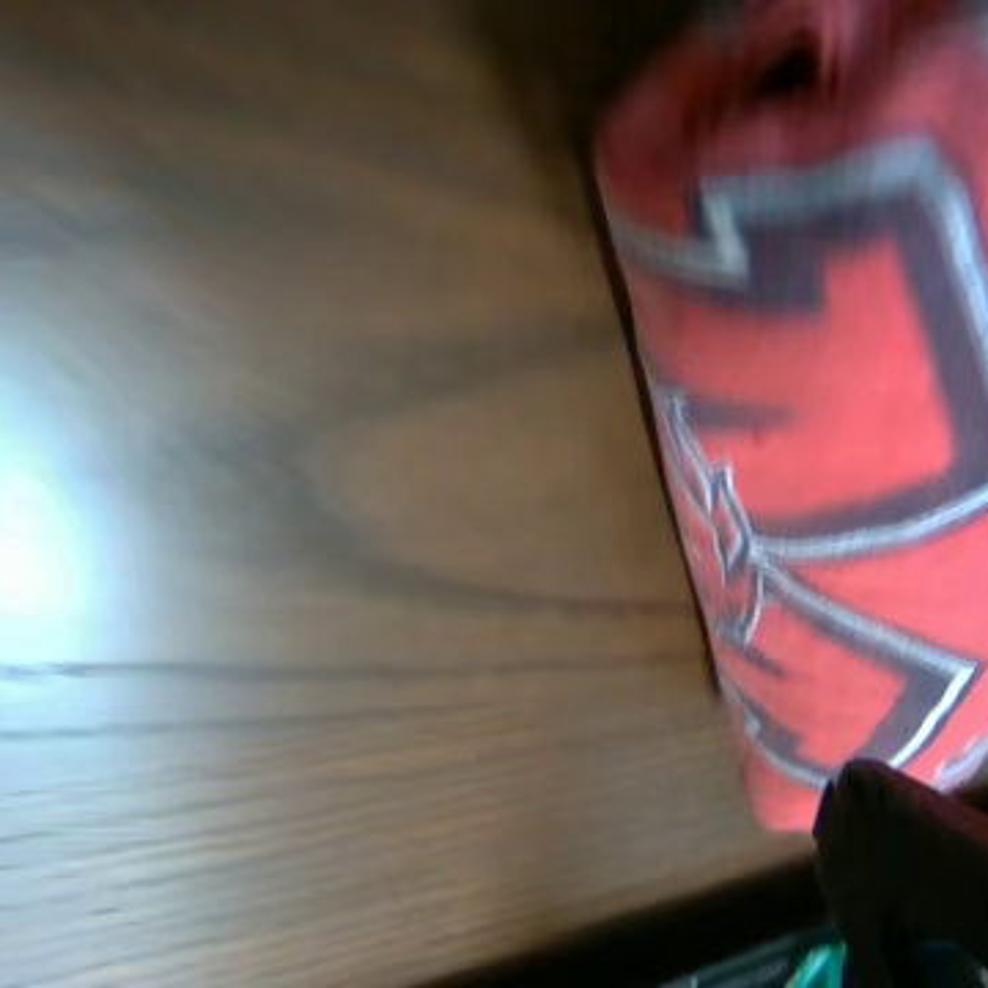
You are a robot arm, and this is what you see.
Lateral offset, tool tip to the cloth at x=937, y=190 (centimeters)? right: 6.2 cm
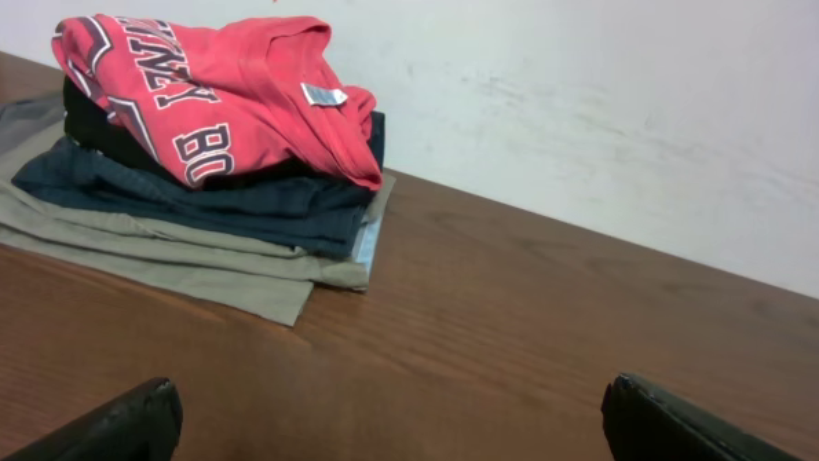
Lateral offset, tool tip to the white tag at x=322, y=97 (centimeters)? left: 6.1 cm
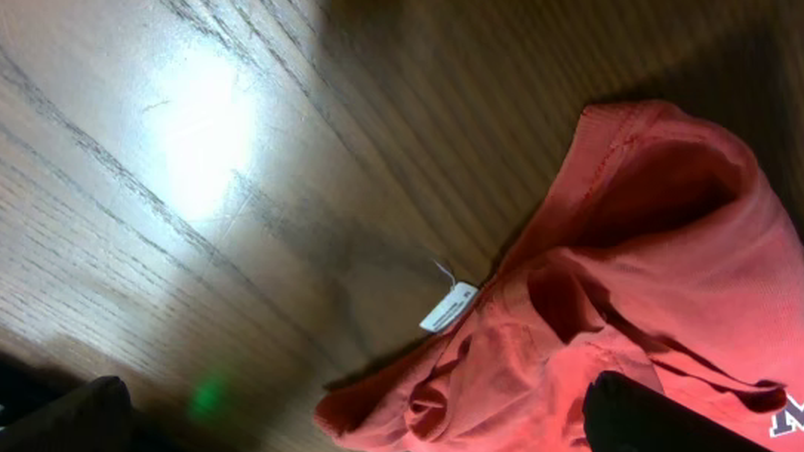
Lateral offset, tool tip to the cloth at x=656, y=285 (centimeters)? right: 10.9 cm
